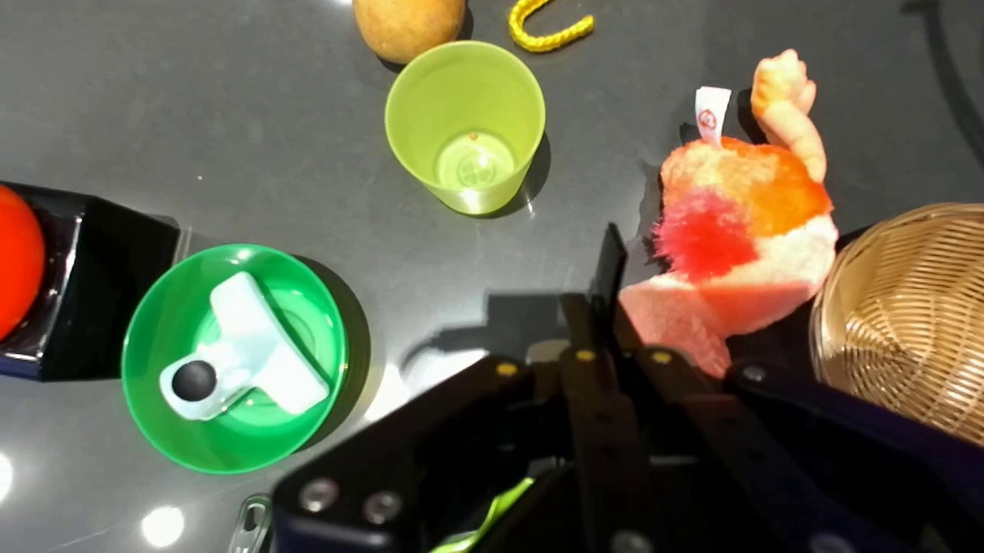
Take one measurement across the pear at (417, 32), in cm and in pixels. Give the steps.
True size ≈ 6.1 cm
Edges: (360, 32), (461, 32)
Apparent size = 461 − 360 = 101 px
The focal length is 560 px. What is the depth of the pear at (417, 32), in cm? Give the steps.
Distance = focal length × true size / apparent size = 560 × 6.1 / 101 = 33.8 cm
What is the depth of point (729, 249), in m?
0.272
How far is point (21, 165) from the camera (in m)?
0.376
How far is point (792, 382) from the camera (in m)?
0.118
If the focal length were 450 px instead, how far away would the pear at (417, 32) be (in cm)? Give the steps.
Distance = focal length × true size / apparent size = 450 × 6.1 / 101 = 27.2 cm
